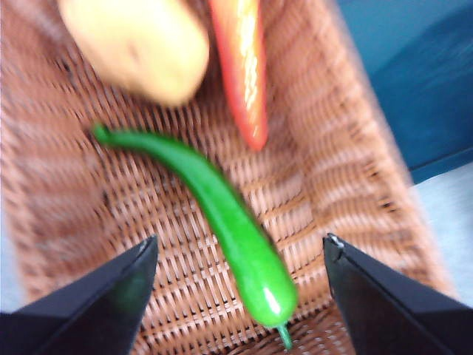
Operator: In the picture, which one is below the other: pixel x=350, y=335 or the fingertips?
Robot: pixel x=350, y=335
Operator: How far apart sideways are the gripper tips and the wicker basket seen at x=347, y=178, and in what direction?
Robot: 0.064 m right
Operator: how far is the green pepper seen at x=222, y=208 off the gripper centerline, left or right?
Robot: 0.012 m left
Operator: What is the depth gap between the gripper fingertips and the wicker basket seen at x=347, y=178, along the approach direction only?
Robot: 0.074 m
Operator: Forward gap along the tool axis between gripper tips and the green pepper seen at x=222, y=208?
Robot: 0.068 m
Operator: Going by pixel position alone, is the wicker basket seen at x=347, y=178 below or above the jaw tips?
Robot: above
